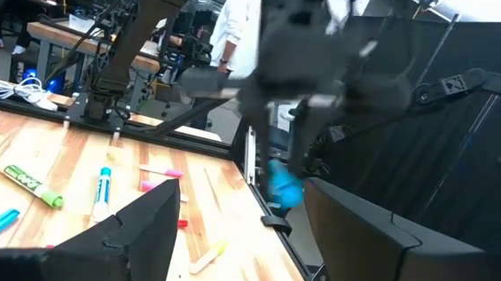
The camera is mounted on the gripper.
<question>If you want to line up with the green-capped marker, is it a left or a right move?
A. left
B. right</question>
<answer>A</answer>
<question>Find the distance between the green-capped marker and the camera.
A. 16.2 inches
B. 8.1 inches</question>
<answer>A</answer>
